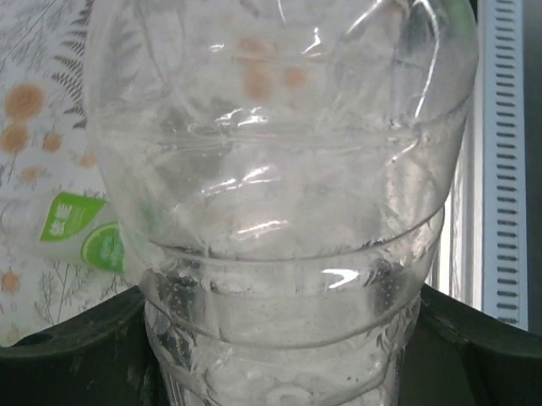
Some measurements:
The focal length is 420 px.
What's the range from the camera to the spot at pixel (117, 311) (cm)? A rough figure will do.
Somewhere near 10 cm.
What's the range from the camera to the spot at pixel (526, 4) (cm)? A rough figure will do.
Somewhere near 44 cm.
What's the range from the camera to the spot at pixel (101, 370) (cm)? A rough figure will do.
Somewhere near 7 cm.
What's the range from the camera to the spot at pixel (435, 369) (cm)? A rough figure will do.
Somewhere near 8 cm.
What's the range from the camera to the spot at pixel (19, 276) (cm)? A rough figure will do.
Somewhere near 39 cm.
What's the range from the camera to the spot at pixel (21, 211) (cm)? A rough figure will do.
Somewhere near 39 cm.
